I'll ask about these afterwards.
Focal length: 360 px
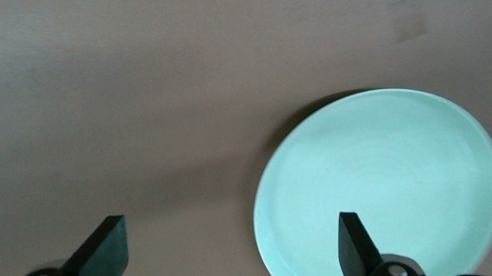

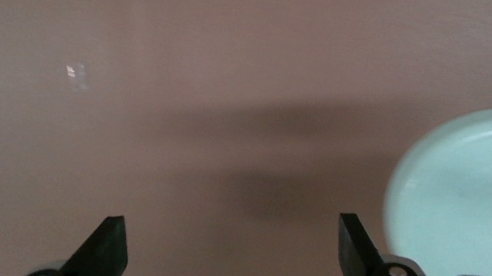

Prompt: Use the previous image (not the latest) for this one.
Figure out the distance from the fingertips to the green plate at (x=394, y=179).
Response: approx. 6.2 inches

